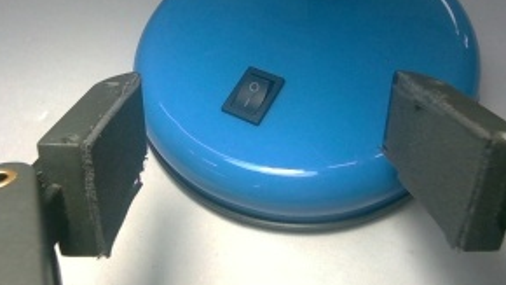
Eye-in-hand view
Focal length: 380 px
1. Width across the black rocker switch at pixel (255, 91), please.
approx. 1.4 centimeters
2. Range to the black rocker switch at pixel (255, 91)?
approx. 13.6 centimeters
